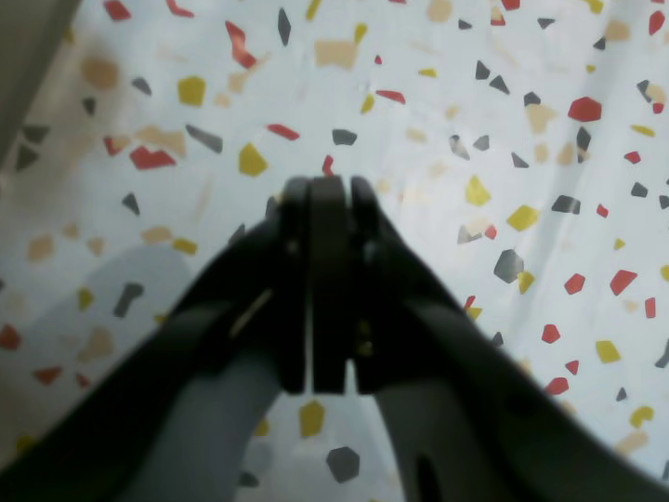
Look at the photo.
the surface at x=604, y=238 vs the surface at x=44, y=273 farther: the surface at x=604, y=238
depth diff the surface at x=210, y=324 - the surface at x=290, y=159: -136 mm
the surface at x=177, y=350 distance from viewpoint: 72 mm
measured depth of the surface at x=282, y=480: 210 mm
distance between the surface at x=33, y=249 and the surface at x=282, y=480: 134 mm
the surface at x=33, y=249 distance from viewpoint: 187 mm
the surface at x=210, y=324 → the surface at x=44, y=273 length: 144 mm
